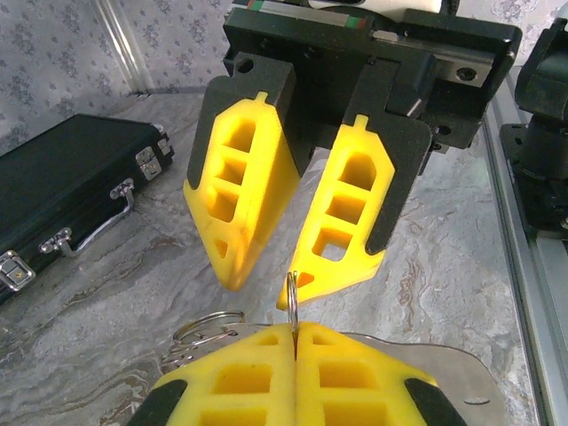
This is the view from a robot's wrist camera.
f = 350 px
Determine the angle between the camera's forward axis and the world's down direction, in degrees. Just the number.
48
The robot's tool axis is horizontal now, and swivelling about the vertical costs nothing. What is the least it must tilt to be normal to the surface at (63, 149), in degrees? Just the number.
90
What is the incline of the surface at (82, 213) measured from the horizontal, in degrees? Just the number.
88
